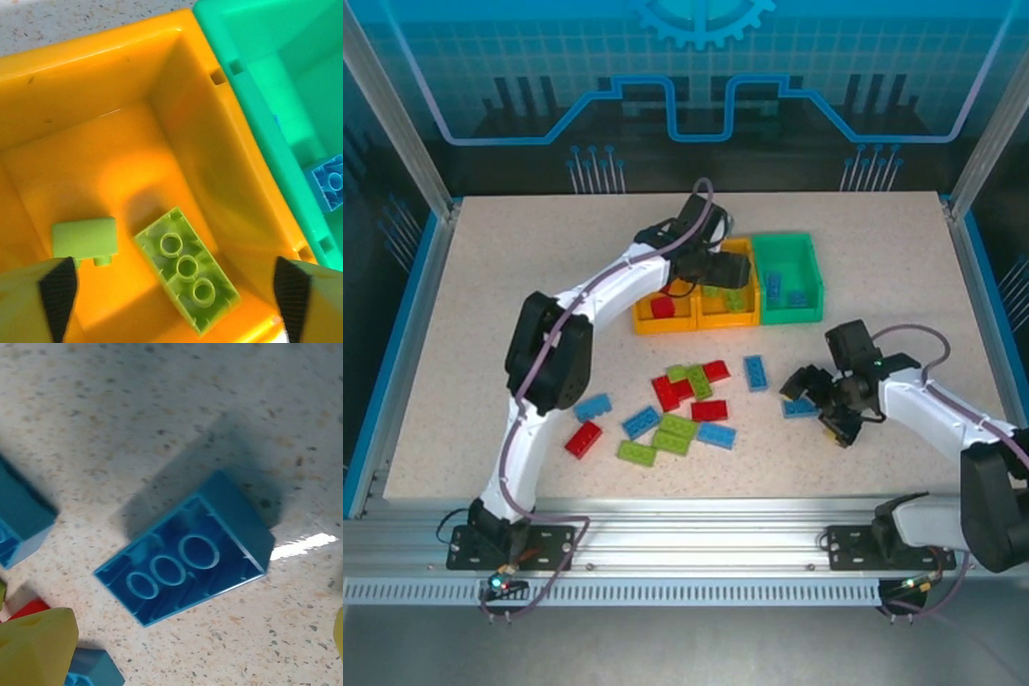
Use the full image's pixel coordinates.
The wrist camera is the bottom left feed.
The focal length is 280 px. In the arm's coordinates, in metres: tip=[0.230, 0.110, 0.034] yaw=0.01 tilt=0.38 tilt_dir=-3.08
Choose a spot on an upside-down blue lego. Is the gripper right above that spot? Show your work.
Upside-down blue lego: pixel (186, 551)
Spot straight below the gripper: (229, 572)
Offset right in the image ~ -0.009 m
Offset up in the image ~ 0.022 m
Image right, in the arm's axes = (cos(yaw), sin(yaw)) = (cos(0.01), sin(0.01)) = (1.000, 0.010)
Image up, in the arm's axes = (-sin(yaw), cos(yaw)) = (-0.010, 1.000)
Move = offset right * image right + offset up * image up = -0.009 * (1.000, 0.010) + 0.022 * (-0.010, 1.000) = (-0.009, 0.022) m
New position = tip + move = (0.230, 0.110) + (-0.009, 0.022) = (0.221, 0.132) m
Length of the move = sqrt((-0.009)**2 + 0.022**2) = 0.024 m
Lined up (within 0.02 m)? 0.024 >= 0.02, so no
